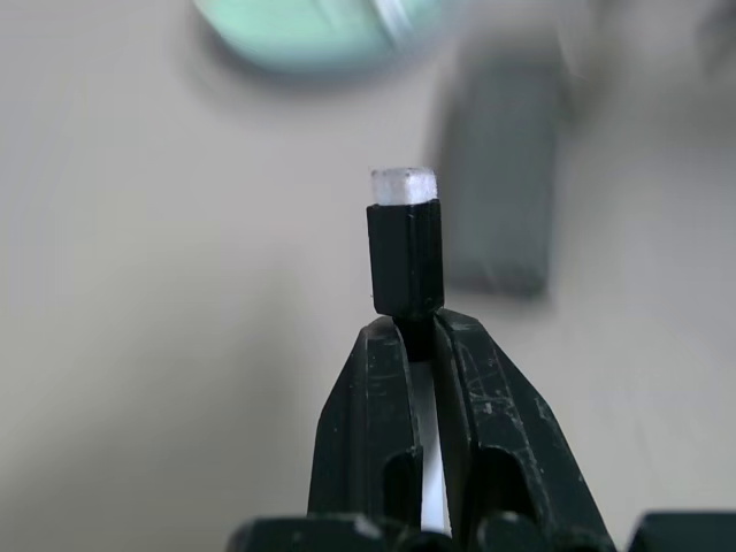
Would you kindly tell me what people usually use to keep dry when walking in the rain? An umbrella or a raincoat
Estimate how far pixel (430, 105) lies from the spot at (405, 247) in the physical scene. 22.6 cm
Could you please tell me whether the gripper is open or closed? Closed around a small object
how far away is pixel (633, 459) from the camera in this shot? 18.7 cm
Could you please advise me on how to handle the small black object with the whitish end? Keep a steady, gentle grip on its sides so that it doesn't slip or get damaged.
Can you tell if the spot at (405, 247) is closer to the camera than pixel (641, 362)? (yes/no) yes
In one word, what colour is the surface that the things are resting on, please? Grey
